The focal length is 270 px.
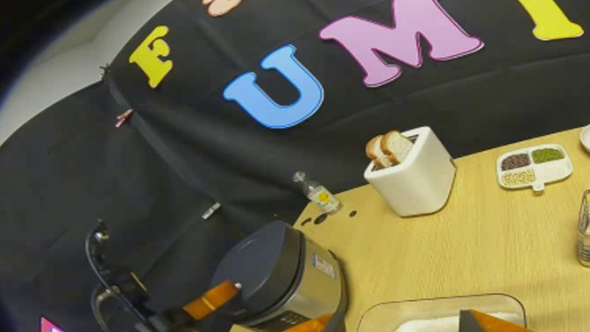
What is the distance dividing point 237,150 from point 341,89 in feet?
1.633

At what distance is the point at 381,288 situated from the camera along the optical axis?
0.432 meters

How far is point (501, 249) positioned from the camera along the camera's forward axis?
0.994ft

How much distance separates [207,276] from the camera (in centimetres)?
134.3

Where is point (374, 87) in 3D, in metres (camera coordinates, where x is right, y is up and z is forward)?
(0.199, 0.256, 0.700)

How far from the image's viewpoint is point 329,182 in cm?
97.7

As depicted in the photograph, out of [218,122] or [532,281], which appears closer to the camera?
[532,281]

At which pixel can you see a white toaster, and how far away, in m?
(413, 173), 0.464 m

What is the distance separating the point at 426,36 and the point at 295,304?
28.34 inches

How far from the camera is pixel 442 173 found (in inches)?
19.69

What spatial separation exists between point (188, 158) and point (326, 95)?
2.263ft

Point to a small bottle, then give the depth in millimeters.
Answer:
(318, 195), 805 millimeters

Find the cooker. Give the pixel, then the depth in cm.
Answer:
[279, 278], 38.5 cm

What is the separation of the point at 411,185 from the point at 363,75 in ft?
1.318

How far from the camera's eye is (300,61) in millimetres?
763

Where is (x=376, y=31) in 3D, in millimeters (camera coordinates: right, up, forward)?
(161, 419, 599)

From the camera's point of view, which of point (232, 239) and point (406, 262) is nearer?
point (406, 262)

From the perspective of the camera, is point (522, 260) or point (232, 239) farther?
point (232, 239)

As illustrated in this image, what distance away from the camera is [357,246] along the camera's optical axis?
0.600 m

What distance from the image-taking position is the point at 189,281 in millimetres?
1358
